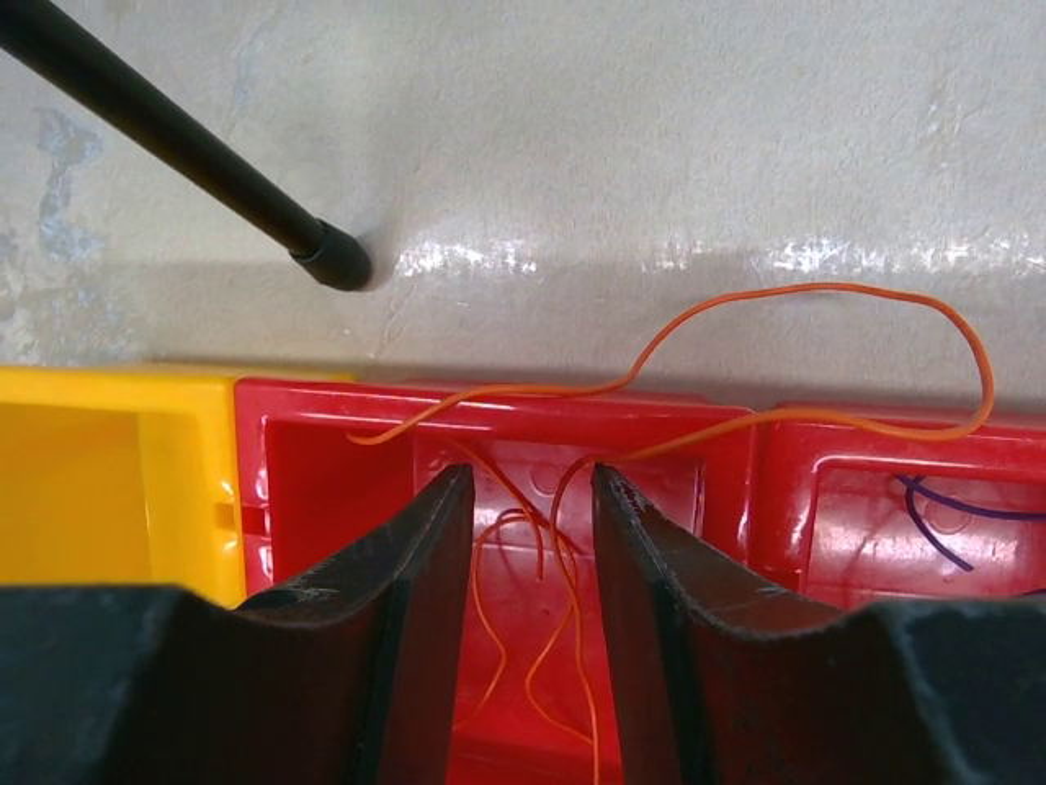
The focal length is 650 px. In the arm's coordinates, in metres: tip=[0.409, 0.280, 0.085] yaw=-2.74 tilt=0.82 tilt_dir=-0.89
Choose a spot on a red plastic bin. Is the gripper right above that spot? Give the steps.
Red plastic bin: pixel (317, 491)
Where the gripper would land: (588, 437)
Error right in the picture: about -0.061 m
Error up in the picture: about -0.008 m
Picture right, in the arm's axes = (cos(yaw), sin(yaw)) = (cos(-2.74), sin(-2.74)) = (-0.920, -0.391)
Picture up, in the arm's axes = (-sin(yaw), cos(yaw)) = (0.391, -0.920)
Move = error right * picture right + error up * picture up = -0.061 * (-0.920, -0.391) + (-0.008) * (0.391, -0.920) = (0.053, 0.031) m
New position = tip + move = (0.409, 0.280) + (0.053, 0.031) = (0.462, 0.311) m
Distance to move = sqrt(0.053^2 + 0.031^2) = 0.061 m
Lined up (within 0.02 m)? 0.061 >= 0.02, so no
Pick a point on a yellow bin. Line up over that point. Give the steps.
Yellow bin: pixel (118, 458)
Where the gripper would land: (588, 437)
Error right in the picture: about -0.182 m
Error up in the picture: about -0.014 m
Picture right, in the arm's axes = (cos(yaw), sin(yaw)) = (cos(-2.74), sin(-2.74)) = (-0.920, -0.391)
Picture up, in the arm's axes = (-sin(yaw), cos(yaw)) = (0.391, -0.920)
Move = error right * picture right + error up * picture up = -0.182 * (-0.920, -0.391) + (-0.014) * (0.391, -0.920) = (0.162, 0.084) m
New position = tip + move = (0.409, 0.280) + (0.162, 0.084) = (0.571, 0.364) m
Distance to move = sqrt(0.162^2 + 0.084^2) = 0.182 m
Lined up to begin with (within 0.02 m)? 0.182 >= 0.02, so no
